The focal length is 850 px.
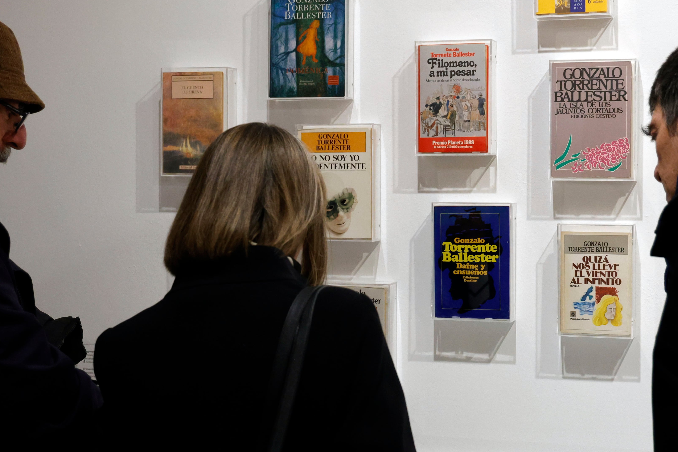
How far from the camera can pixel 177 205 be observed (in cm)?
259

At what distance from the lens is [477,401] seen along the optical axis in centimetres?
242

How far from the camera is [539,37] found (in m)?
2.33

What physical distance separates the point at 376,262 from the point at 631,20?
3.16ft

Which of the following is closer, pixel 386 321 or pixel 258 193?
pixel 258 193

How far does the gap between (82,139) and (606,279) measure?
1.61 meters

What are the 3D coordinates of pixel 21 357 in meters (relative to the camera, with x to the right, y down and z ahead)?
(-0.54, 0.22, 1.46)

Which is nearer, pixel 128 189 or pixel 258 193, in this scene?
pixel 258 193

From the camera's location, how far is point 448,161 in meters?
2.40

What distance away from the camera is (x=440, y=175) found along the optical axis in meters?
2.41

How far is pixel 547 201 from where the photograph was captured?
7.71 ft

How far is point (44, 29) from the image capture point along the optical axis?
265 cm

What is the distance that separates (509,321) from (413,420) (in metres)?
0.40

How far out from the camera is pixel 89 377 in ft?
5.67

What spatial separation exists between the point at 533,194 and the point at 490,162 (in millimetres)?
145

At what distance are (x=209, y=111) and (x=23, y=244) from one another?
76 centimetres

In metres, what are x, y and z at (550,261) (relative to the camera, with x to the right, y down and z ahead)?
(0.58, 0.10, 2.36)

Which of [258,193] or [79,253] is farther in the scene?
[79,253]

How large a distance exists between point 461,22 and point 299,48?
0.47 meters

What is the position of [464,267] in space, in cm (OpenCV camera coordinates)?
(35, 11, 236)

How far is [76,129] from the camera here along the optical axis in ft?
8.71
